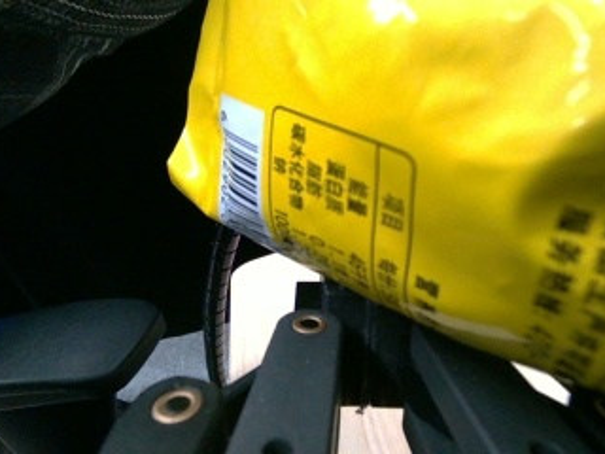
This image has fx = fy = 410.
### Quick check: how far is the point at 133,280 from the point at 69,373, in meters?
around 0.537 metres

### For the point at 326,324 and the point at 280,292, which is farther from the camera?
the point at 280,292

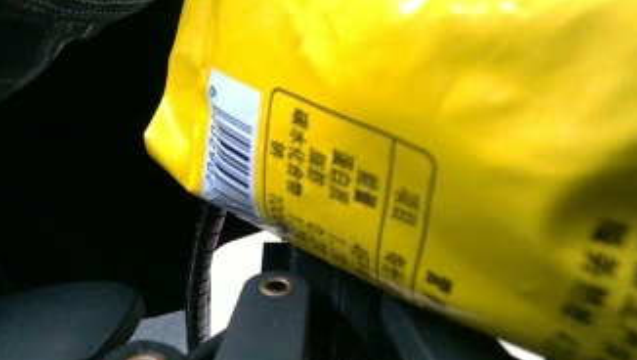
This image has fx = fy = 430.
### Quick check: how far is the point at 18,278 from the point at 84,319, in meters?
around 0.611 metres

### For the point at 83,153 and the point at 84,319, which is farther from the camera?
the point at 83,153

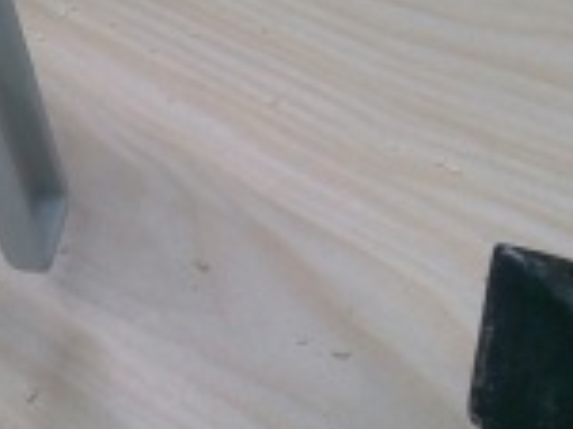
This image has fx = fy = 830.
### Quick check: how far is the point at 514,218 from the point at 24,123, in meters?
around 0.112 metres

### For the point at 514,290 and the point at 491,77, which is farther from the camera?
the point at 491,77

